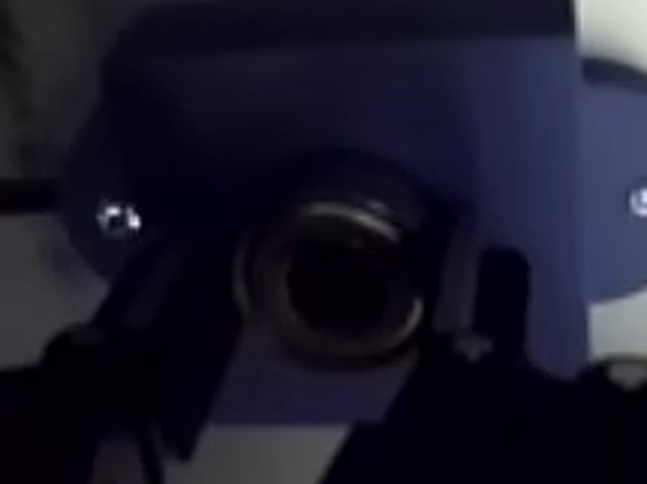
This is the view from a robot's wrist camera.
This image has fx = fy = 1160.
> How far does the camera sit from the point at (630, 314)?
21.7 centimeters
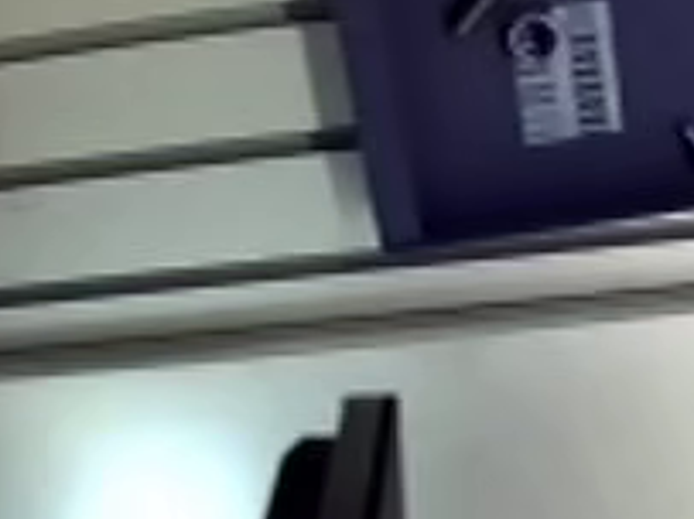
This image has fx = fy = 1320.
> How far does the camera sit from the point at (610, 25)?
45.5 centimeters
